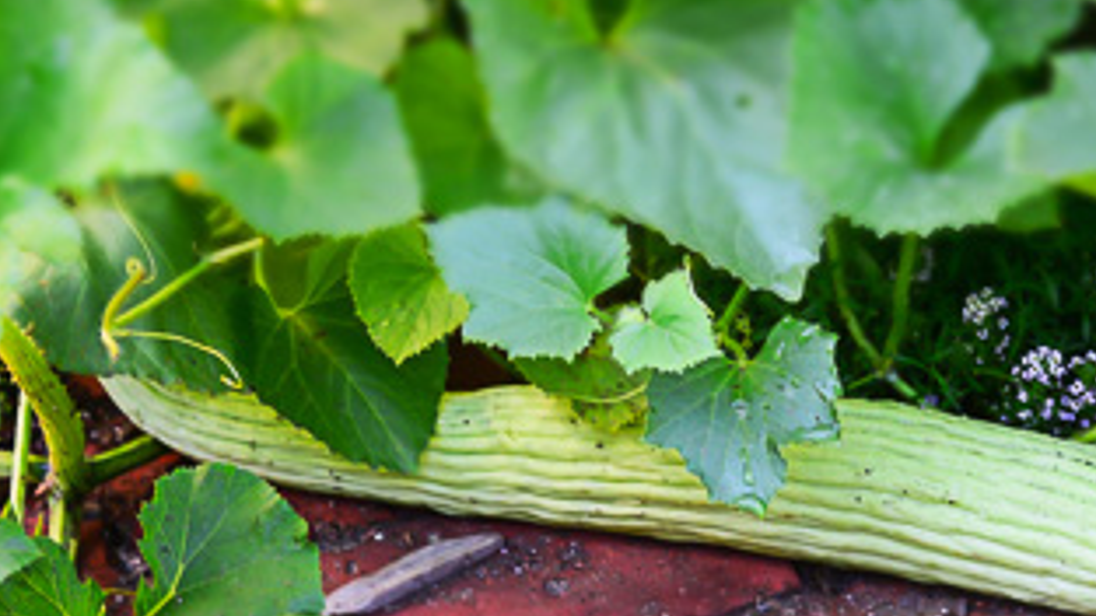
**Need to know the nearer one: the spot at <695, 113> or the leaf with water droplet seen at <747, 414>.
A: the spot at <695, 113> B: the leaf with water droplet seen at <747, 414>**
A

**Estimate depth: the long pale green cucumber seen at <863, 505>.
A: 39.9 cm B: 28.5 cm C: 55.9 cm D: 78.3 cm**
D

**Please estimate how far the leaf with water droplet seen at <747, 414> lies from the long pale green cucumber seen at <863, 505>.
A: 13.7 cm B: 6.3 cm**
B

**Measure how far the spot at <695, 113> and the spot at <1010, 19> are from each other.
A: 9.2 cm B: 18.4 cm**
A

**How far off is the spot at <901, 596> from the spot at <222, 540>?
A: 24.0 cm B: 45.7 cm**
A

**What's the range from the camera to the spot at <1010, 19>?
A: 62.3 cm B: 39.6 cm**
A

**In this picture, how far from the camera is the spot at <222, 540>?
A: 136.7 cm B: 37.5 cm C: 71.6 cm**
C

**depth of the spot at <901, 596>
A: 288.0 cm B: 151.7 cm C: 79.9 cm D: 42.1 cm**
C

